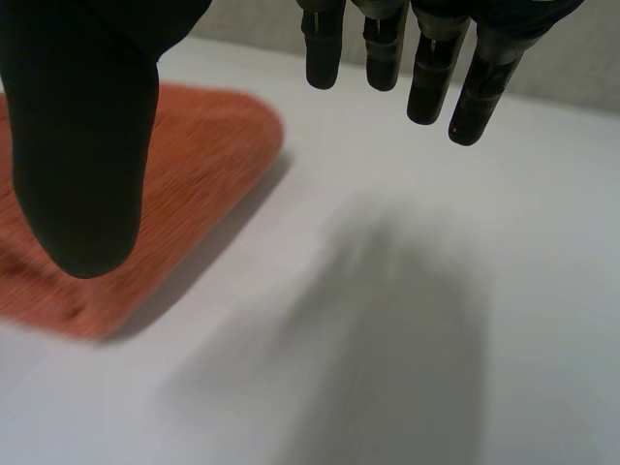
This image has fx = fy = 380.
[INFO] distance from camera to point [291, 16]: 27.3 inches
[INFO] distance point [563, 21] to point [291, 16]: 17.0 inches
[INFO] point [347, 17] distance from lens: 25.5 inches
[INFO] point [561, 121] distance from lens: 19.5 inches
